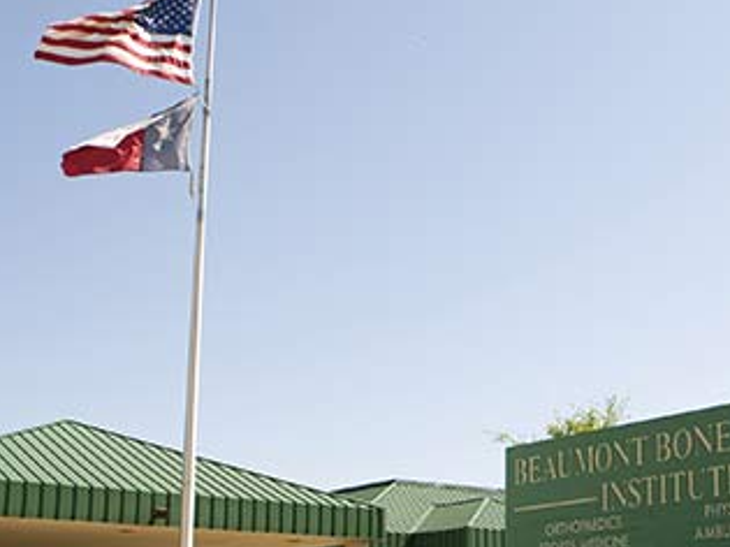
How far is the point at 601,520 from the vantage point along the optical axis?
10607mm

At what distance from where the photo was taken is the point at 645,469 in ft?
33.8

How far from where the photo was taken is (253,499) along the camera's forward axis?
27.4 meters

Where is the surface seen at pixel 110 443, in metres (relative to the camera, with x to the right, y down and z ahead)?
(-5.65, 3.87, 28.38)

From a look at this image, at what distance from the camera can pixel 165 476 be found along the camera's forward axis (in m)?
27.1

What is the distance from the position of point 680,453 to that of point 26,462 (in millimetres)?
18403

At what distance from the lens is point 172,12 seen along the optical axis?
25.2 m

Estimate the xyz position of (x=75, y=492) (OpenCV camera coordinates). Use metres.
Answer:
(-5.66, 4.37, 25.02)

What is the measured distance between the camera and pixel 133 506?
25.8 meters

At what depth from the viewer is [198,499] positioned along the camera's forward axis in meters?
26.5

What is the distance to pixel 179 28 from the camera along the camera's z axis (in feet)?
82.8

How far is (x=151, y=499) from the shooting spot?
85.4 feet

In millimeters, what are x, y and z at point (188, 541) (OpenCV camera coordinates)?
(-3462, 5342, 24728)

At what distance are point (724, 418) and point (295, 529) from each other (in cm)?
1939
